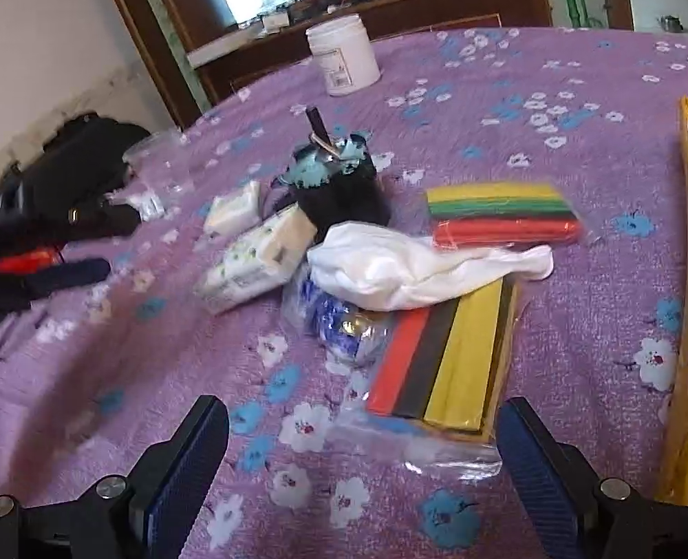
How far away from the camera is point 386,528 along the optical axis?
0.134 meters

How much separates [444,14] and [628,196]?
42.80 inches

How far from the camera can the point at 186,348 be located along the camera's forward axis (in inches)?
10.03

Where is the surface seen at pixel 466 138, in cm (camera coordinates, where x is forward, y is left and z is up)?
(34.8, -10.7, 12.5)

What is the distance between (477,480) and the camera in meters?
0.136

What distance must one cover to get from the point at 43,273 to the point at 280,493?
19.4 cm

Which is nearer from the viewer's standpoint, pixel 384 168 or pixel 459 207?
pixel 459 207

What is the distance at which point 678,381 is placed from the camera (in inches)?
4.63

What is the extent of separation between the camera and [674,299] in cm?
15.7

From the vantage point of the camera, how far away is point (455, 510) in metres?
0.131

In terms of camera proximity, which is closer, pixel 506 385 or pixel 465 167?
pixel 506 385

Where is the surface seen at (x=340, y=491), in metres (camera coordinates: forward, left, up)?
(0.151, 0.002, -0.083)

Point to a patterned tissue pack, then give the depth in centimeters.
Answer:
(257, 259), 22.6 centimeters

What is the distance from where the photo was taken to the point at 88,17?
136.4 centimetres

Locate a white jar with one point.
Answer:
[343,56]

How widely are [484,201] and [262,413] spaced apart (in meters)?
0.162

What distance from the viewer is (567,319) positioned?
17.5 cm

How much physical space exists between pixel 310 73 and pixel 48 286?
0.602 meters

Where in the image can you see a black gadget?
[343,191]
